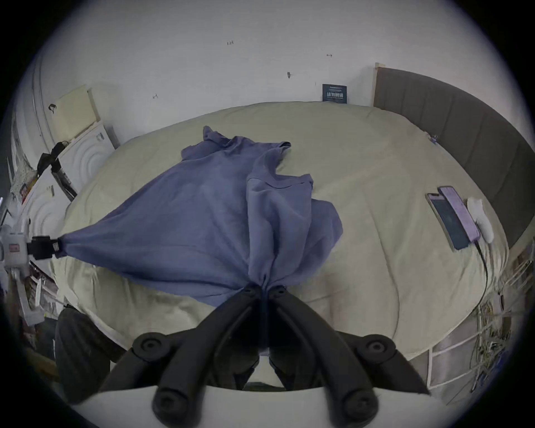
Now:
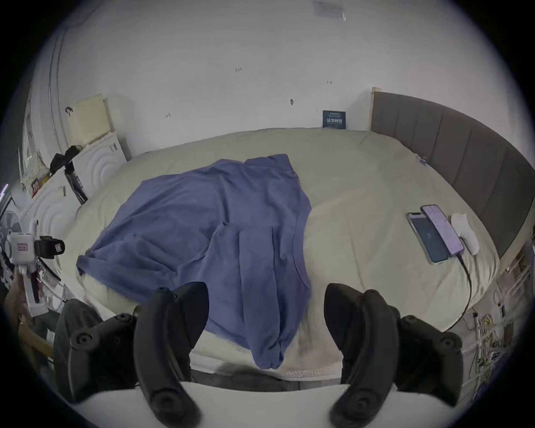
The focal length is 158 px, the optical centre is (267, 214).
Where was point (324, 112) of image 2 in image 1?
[324, 86]
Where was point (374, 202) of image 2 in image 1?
[393, 180]
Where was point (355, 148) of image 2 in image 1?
[362, 122]
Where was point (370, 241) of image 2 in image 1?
[395, 224]
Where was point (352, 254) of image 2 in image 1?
[378, 241]
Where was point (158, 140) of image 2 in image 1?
[146, 124]
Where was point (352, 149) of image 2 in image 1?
[359, 123]
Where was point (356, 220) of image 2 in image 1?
[378, 200]
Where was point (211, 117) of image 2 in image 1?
[201, 94]
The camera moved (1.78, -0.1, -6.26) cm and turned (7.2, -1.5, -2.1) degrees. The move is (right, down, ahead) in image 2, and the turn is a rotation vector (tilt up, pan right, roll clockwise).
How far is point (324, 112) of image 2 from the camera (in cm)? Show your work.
Same point in image 1: (324, 86)
Lens distortion: too large to triangulate
Estimated depth ≈ 91.9 cm
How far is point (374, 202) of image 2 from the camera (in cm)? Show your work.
Same point in image 1: (393, 180)
Lens distortion: too large to triangulate
Estimated depth ≈ 32.0 cm
